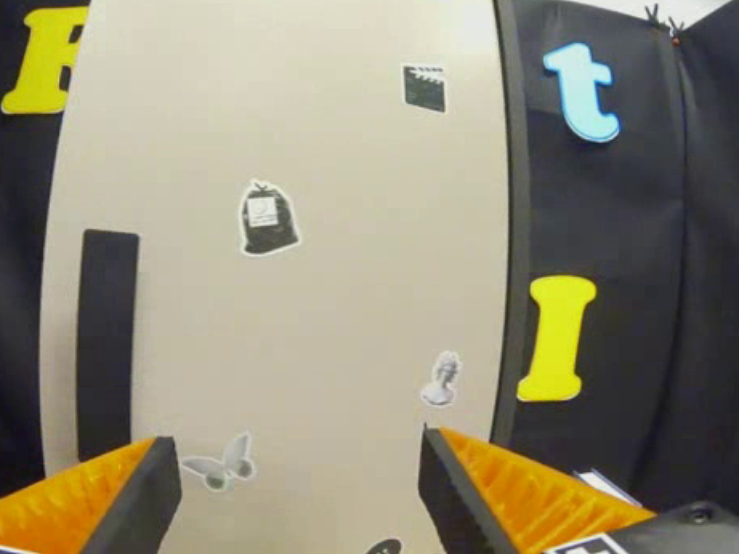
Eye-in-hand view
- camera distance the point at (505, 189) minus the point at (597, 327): -0.62 metres
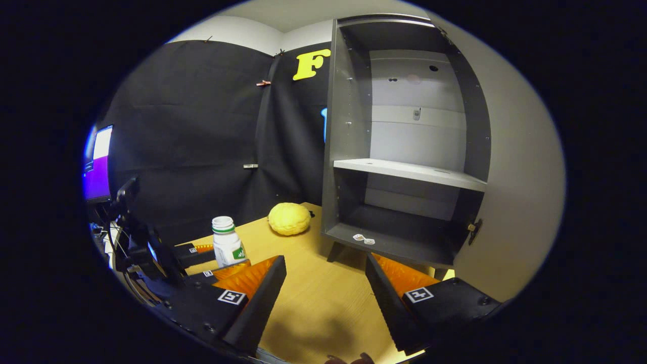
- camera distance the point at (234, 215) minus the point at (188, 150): 0.29 metres
